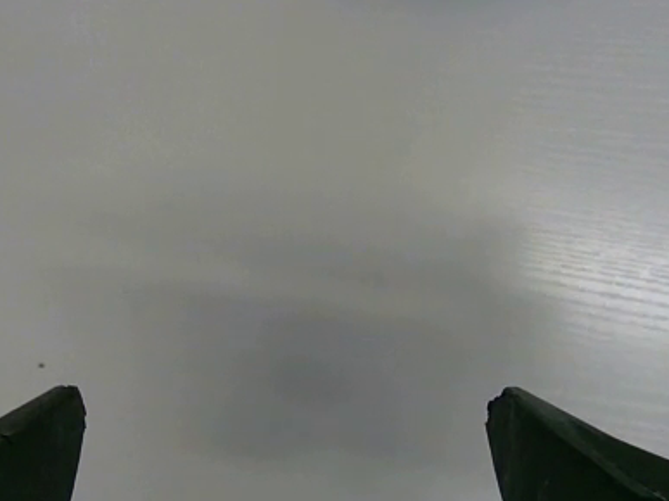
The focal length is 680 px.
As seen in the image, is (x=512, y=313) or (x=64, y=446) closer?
(x=64, y=446)

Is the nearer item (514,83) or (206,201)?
(514,83)

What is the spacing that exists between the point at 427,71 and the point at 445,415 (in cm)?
15.8

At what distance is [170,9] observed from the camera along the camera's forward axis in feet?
1.143

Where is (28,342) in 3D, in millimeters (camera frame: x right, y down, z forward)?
(-168, 51, 361)

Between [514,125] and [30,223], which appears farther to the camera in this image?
[30,223]

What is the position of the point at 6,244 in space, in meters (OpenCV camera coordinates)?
(-0.181, -0.003, 0.366)

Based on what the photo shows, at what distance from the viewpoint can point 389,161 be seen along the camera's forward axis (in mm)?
323

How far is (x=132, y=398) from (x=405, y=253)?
16.1cm

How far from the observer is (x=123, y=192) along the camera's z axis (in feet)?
1.152

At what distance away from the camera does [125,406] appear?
1.140 ft

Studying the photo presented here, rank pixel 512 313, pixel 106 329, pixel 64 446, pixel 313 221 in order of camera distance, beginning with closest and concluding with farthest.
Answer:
1. pixel 64 446
2. pixel 512 313
3. pixel 313 221
4. pixel 106 329

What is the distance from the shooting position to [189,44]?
1.134 feet

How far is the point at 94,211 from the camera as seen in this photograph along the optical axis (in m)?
0.354

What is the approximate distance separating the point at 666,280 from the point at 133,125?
0.262 meters

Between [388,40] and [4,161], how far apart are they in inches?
8.49

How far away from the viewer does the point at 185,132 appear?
345mm

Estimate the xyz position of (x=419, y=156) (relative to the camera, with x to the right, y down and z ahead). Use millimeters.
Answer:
(38, -43, 320)

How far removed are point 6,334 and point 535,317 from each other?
0.278m

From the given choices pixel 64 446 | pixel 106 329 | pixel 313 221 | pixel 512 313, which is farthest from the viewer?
pixel 106 329

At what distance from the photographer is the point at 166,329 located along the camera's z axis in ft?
1.128

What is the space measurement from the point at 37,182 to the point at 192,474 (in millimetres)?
177

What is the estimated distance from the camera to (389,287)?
32.0cm
